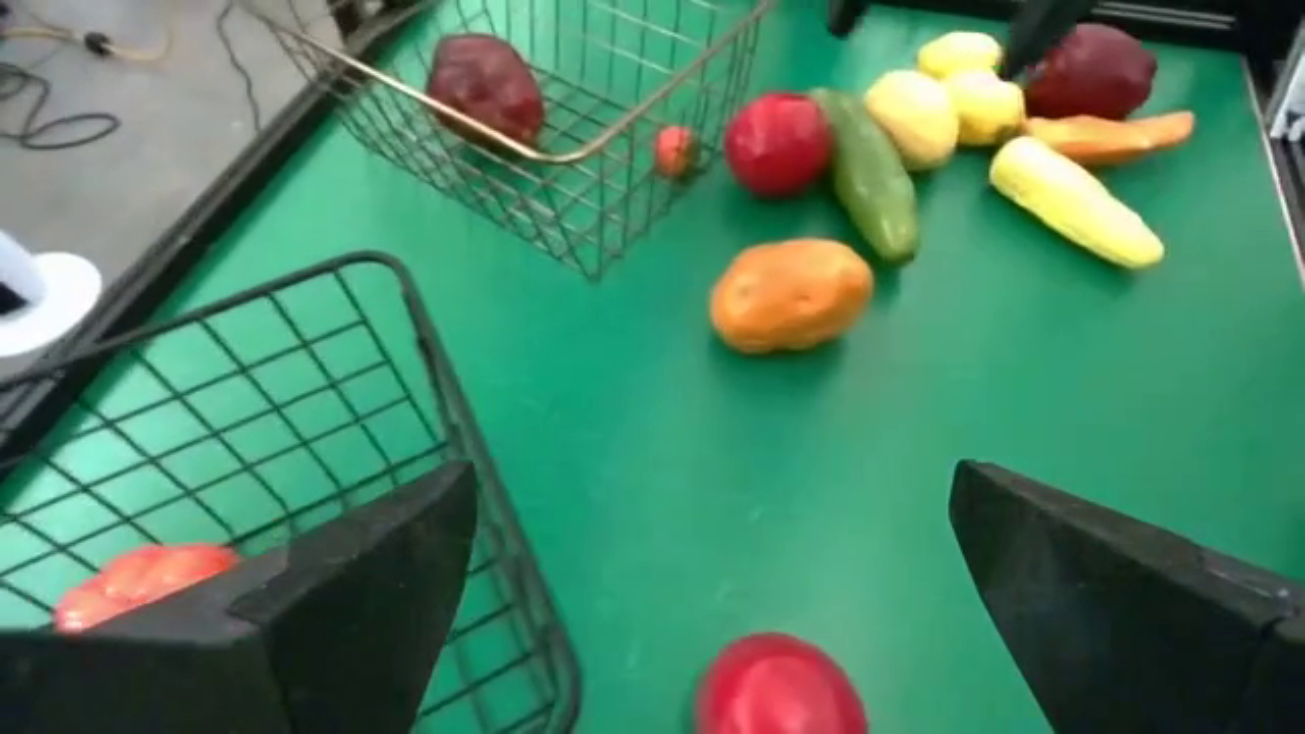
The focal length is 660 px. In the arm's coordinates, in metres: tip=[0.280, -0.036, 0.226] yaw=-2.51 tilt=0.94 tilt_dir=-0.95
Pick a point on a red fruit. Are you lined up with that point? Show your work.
Red fruit: pixel (775, 684)
Going straight down, the gripper lands at: (673, 696)
Error right in the picture ≈ 0.038 m
Error up in the picture ≈ -0.003 m
Picture right, in the arm's axes = (cos(yaw), sin(yaw)) = (cos(-2.51), sin(-2.51)) = (-0.807, -0.590)
Picture up, in the arm's axes = (-sin(yaw), cos(yaw)) = (0.590, -0.807)
Move = error right × picture right + error up × picture up = 0.038 × (-0.807, -0.590) + (-0.003) × (0.590, -0.807) = (-0.032, -0.020) m
Goal = tip + move = (0.280, -0.036) + (-0.032, -0.020) = (0.248, -0.056) m
Distance to move = √((-0.032)² + (-0.020)²) = 0.038 m
Lined up (within 0.02 m)? 0.038 ≥ 0.02, so no
